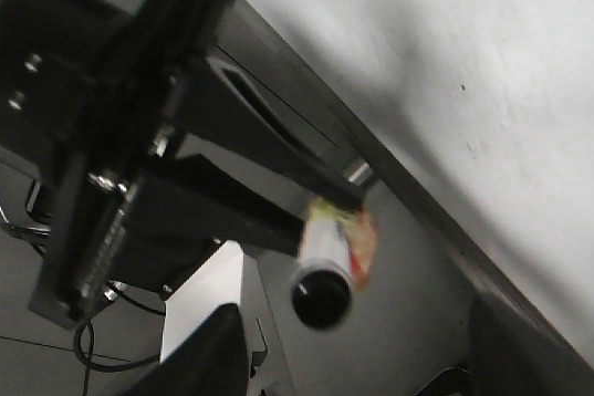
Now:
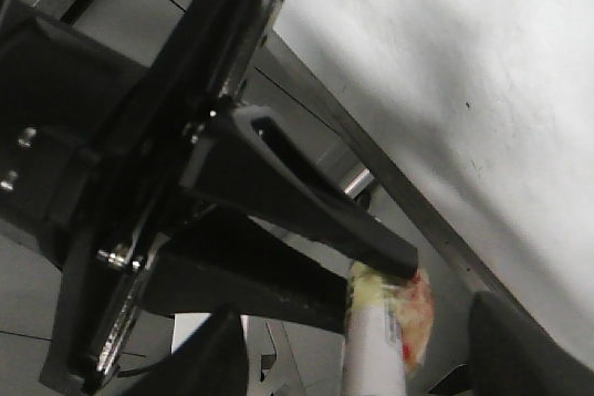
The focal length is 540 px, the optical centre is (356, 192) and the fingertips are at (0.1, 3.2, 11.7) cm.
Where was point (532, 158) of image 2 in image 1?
[526, 137]
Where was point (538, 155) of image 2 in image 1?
[531, 133]
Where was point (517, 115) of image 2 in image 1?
[510, 94]
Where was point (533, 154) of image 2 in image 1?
[527, 132]
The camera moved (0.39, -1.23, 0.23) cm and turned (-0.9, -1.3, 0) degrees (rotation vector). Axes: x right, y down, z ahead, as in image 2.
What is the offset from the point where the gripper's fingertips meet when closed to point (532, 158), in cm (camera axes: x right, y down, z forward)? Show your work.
Match in image 1: (526, 137)
Lens distortion: small
Corrected for the turn = (526, 137) rotated by (0.9, 1.3, 0) degrees = (540, 128)
Parallax in y = 128 - 158 = -30 px
Pixels from centre = 128 - 192 = -64 px
Depth = (focal length × move down - pixels from centre × move ahead) / parallax = (540 × (-1.23) - (-64) × 0.23) / (-30) = (-664.2 - (-14.72)) / (-30) = -649.48 / (-30) = 21.6 cm
Right of the camera = (x - centre x) × depth / focal length = (532 - 356) × 21.6 / 540 = 7.0 cm
Down from the camera = (y - centre y) × depth / focal length = (158 - 192) × 21.6 / 540 = -1.4 cm
From the fingertips = (right, down, depth) - fingertips = (7.0, -1.4, 21.6) - (0.1, 3.2, 11.7) = (6.9, -4.6, 9.9) cm
Would closing now pinch that exact spot? no
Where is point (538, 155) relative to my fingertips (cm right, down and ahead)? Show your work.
Match in image 1: (531, 133)
Lens distortion: small
Corrected for the turn = (531, 133) rotated by (0.9, 1.3, 0) degrees = (545, 124)
Parallax in y = 124 - 155 = -31 px
Pixels from centre = 124 - 192 = -68 px
Depth = (focal length × move down - pixels from centre × move ahead) / parallax = (540 × (-1.23) - (-68) × 0.23) / (-31) = (-664.2 - (-15.64)) / (-31) = -648.56 / (-31) = 20.9 cm
Right of the camera = (x - centre x) × depth / focal length = (538 - 356) × 20.9 / 540 = 7.0 cm
Down from the camera = (y - centre y) × depth / focal length = (155 - 192) × 20.9 / 540 = -1.4 cm
From the fingertips = (right, down, depth) - fingertips = (7.0, -1.4, 20.9) - (0.1, 3.2, 11.7) = (6.9, -4.6, 9.2) cm
Would closing now pinch that exact spot? no
